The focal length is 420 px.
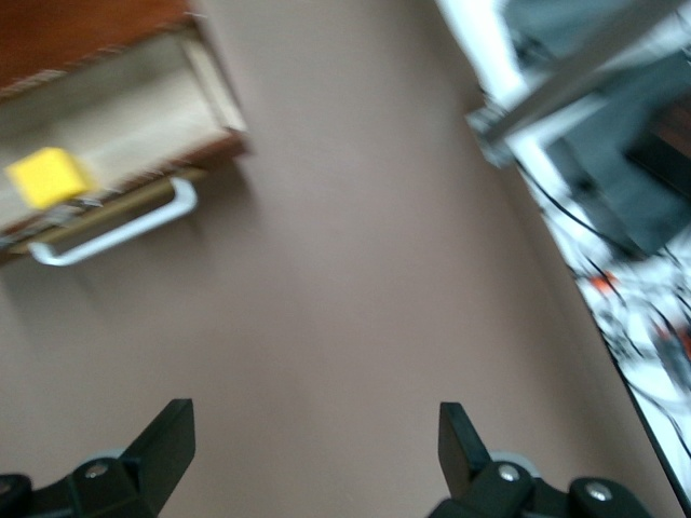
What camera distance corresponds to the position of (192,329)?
0.575 m

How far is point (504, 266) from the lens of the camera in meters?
0.627

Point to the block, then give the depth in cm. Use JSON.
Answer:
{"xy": [45, 176], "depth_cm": 39.9}

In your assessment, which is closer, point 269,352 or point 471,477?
point 471,477

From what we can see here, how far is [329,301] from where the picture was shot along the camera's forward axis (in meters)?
0.597

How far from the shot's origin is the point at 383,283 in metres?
0.607

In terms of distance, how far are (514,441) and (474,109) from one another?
502 millimetres

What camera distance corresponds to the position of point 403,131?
0.617 metres

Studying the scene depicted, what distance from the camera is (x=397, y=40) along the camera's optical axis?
620mm

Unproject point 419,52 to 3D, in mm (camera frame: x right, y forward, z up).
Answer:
(107, 623, 313)

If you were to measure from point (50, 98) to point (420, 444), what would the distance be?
640 millimetres

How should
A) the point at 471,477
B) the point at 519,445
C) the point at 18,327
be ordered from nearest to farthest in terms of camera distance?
the point at 471,477, the point at 18,327, the point at 519,445

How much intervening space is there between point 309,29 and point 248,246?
0.330 metres

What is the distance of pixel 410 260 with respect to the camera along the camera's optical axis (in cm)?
61.2

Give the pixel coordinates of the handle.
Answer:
[113,232]

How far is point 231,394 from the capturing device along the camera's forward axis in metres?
0.577

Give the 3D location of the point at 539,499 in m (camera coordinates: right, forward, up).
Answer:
(0.046, 0.100, -0.057)

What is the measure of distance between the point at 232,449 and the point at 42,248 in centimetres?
34.9

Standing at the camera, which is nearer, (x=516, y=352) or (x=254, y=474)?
(x=254, y=474)
